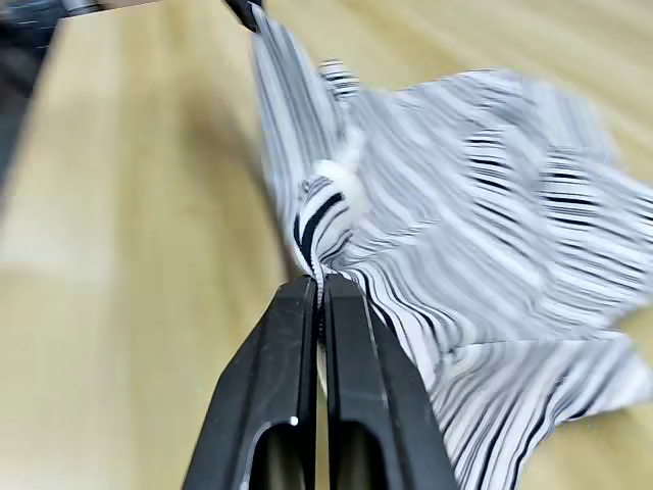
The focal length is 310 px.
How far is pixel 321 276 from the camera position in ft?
0.332

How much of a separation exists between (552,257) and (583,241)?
0.028m

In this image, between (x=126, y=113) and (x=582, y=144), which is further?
(x=126, y=113)

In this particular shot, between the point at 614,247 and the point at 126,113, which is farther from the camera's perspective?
the point at 126,113

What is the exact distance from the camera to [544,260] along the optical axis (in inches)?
8.41

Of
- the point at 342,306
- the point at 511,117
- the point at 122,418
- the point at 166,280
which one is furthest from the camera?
the point at 511,117

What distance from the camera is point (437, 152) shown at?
28.0 cm

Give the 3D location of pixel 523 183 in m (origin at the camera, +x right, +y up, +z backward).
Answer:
(0.160, 0.065, -0.251)

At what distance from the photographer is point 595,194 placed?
238mm

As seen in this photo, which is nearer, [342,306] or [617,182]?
[342,306]

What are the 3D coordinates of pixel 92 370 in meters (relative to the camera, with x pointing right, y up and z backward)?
(-0.149, -0.068, -0.197)

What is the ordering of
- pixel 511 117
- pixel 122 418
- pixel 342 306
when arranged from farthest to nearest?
pixel 511 117 → pixel 122 418 → pixel 342 306

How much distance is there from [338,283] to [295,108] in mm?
158

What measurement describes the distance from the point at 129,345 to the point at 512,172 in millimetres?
318

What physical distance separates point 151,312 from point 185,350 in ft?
0.135

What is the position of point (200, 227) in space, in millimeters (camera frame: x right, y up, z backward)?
(-106, 31, -262)

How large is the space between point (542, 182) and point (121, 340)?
33.4cm

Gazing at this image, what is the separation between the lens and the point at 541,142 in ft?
0.905

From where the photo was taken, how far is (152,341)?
0.677ft

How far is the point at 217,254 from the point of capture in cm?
24.5

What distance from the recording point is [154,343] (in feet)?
0.674

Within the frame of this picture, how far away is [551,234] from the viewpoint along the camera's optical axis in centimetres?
22.4

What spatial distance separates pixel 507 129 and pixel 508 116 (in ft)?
0.067
